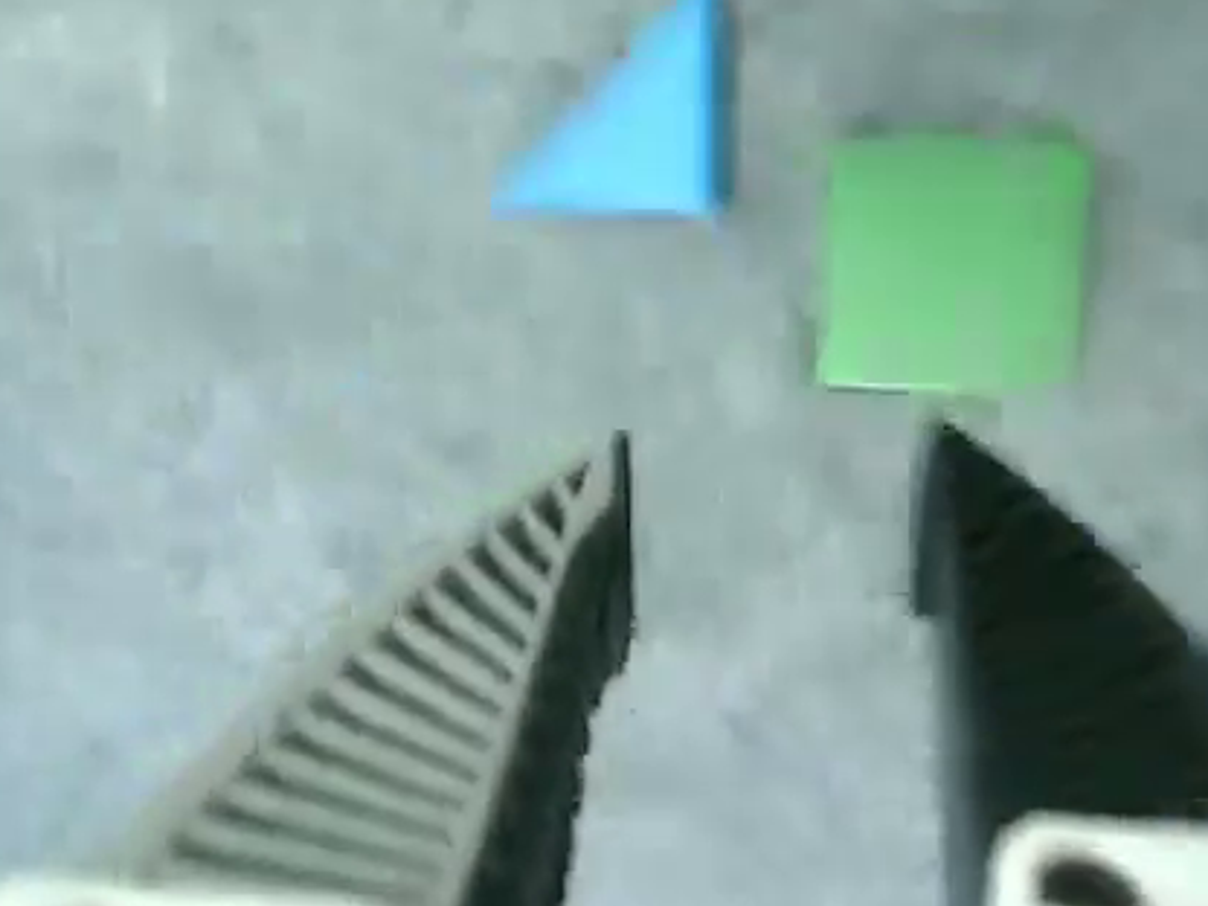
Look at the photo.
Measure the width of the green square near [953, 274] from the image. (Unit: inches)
1.4 inches
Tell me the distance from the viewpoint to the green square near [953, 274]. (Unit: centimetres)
18.7 centimetres
